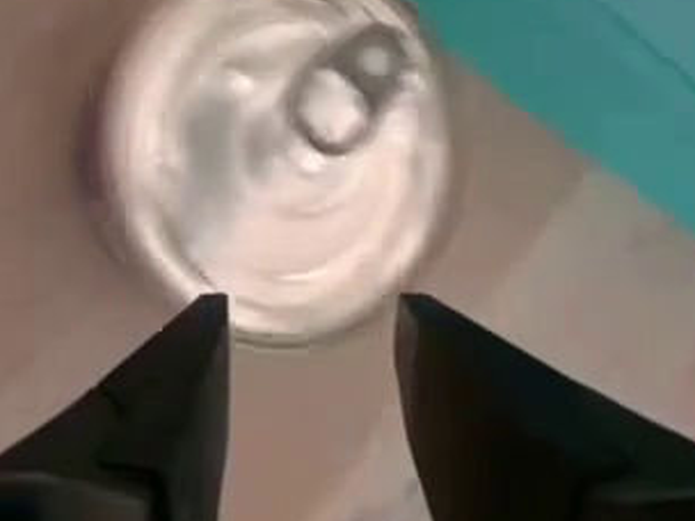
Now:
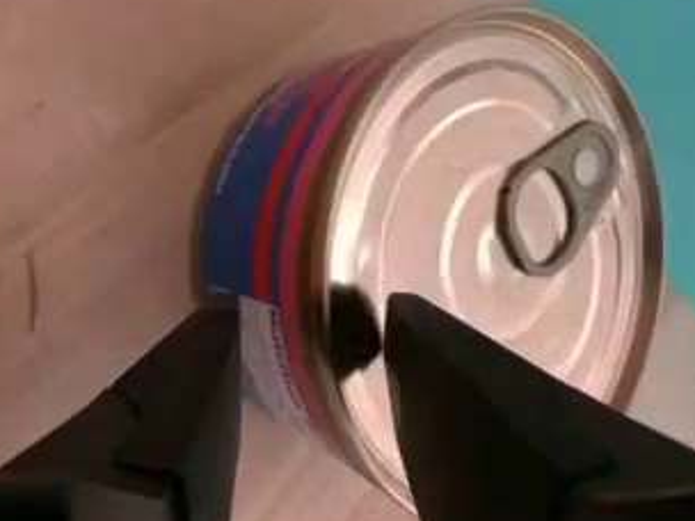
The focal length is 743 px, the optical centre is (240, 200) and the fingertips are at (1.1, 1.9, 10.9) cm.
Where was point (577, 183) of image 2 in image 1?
[366, 75]
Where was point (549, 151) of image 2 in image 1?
[333, 54]
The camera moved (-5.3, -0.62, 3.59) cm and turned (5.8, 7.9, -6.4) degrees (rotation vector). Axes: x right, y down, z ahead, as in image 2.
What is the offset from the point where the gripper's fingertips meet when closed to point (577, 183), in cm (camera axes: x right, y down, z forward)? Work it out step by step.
Match in image 1: (366, 75)
Lens distortion: small
With the camera's turn undone = (366, 75) rotated by (-5.8, -7.9, 6.4) degrees = (270, 161)
Parallax in x = 270 - 577 = -307 px
Pixels from centre = 270 - 240 = 30 px
Depth = (focal length * move right - pixels from centre * move ahead) / parallax = (743 * (-5.3) - 30 * 3.59) / (-307) = (-3937.9 - 107.7) / (-307) = -4045.6 / (-307) = 13.2 cm
Right of the camera = (x - centre x) * depth / focal length = (577 - 240) * 13.2 / 743 = 6.0 cm
Down from the camera = (y - centre y) * depth / focal length = (183 - 200) * 13.2 / 743 = -0.3 cm
From the fingertips = (right, down, depth) - fingertips = (6.0, -0.3, 13.2) - (1.1, 1.9, 10.9) = (4.9, -2.2, 2.3) cm
Between the fingers? no
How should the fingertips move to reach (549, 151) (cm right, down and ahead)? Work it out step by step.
Match in image 1: (333, 54)
Lens distortion: small
With the camera's turn undone = (333, 54) rotated by (-5.8, -7.9, 6.4) degrees = (241, 137)
Parallax in x = 241 - 549 = -308 px
Pixels from centre = 241 - 240 = 1 px
Depth = (focal length * move right - pixels from centre * move ahead) / parallax = (743 * (-5.3) - 1 * 3.59) / (-308) = (-3937.9 - 3.59) / (-308) = -3941.49 / (-308) = 12.8 cm
Right of the camera = (x - centre x) * depth / focal length = (549 - 240) * 12.8 / 743 = 5.3 cm
Down from the camera = (y - centre y) * depth / focal length = (151 - 200) * 12.8 / 743 = -0.8 cm
From the fingertips = (right, down, depth) - fingertips = (5.3, -0.8, 12.8) - (1.1, 1.9, 10.9) = (4.2, -2.7, 1.9) cm
Between the fingers? no
